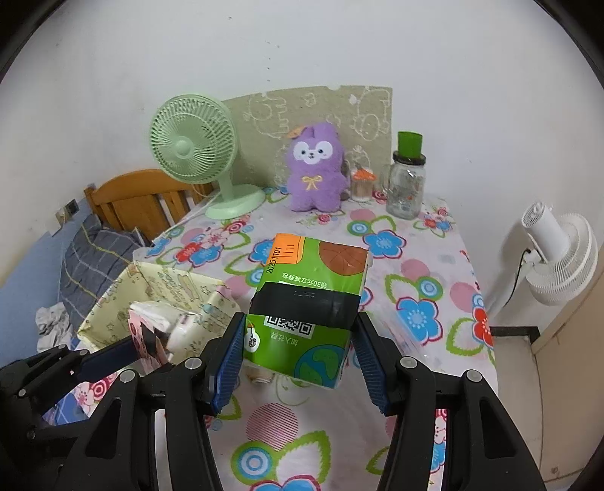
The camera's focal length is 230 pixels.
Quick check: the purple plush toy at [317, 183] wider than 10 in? No
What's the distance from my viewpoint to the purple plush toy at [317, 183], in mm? It's roughly 495 mm from the lens.
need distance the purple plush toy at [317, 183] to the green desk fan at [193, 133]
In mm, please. Approximately 287 mm.
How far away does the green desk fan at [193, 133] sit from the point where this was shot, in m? It's about 0.379 m away.
